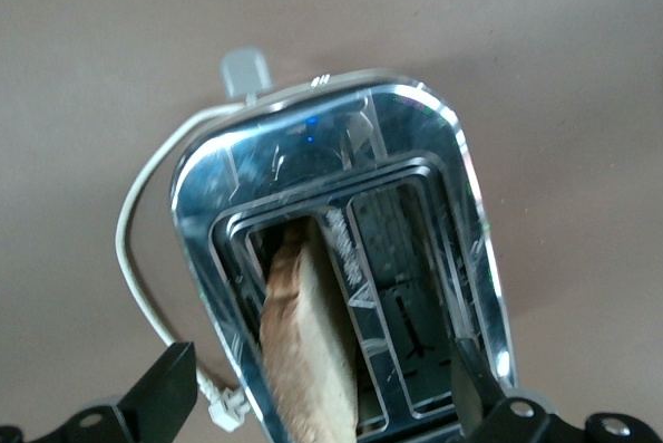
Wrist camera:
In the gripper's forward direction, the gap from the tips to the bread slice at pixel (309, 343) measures 3 centimeters.
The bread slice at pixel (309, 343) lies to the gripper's left.
